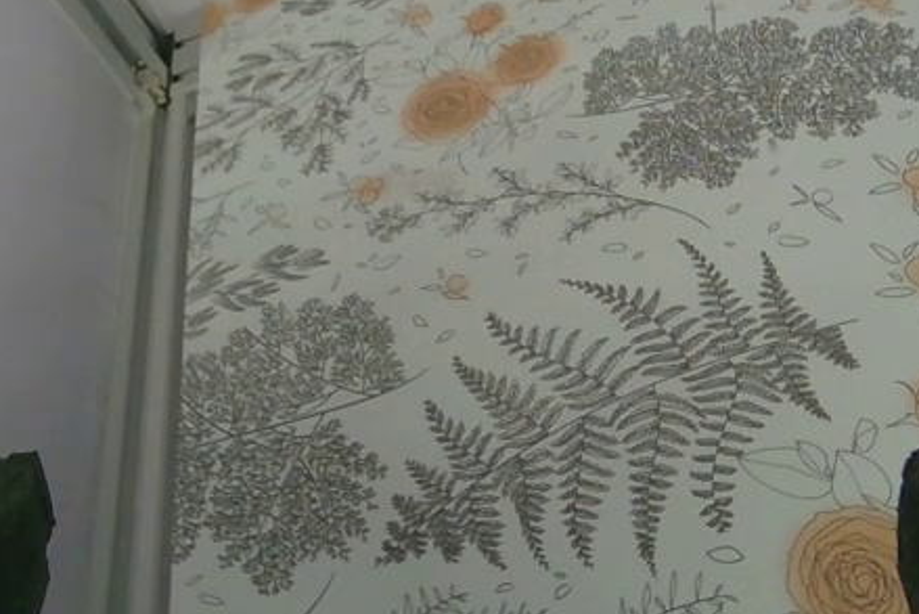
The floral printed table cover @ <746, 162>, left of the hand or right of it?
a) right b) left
a
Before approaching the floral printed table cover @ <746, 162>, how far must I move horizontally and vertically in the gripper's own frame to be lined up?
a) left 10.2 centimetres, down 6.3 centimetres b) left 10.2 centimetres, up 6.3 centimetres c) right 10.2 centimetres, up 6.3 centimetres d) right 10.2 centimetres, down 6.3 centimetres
d
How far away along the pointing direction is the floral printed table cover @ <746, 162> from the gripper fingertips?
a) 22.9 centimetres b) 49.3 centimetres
a
